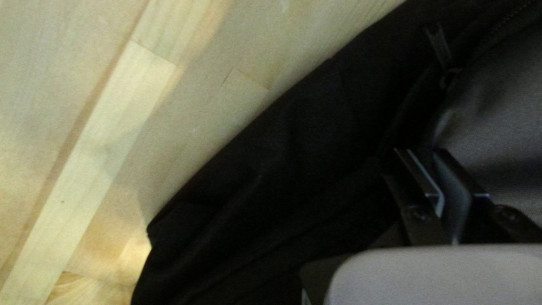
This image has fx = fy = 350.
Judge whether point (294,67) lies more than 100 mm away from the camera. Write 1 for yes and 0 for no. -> 1
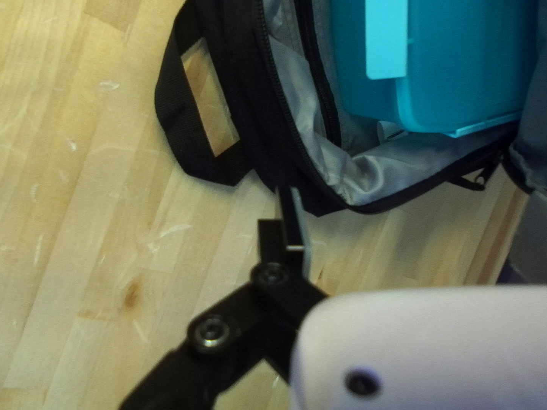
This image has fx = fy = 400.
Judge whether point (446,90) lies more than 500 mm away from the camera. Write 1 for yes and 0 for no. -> 0
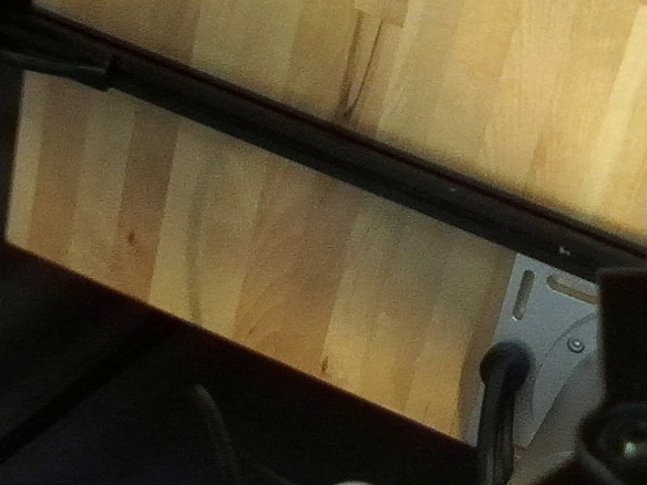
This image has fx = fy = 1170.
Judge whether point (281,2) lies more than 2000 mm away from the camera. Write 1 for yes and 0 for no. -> 0
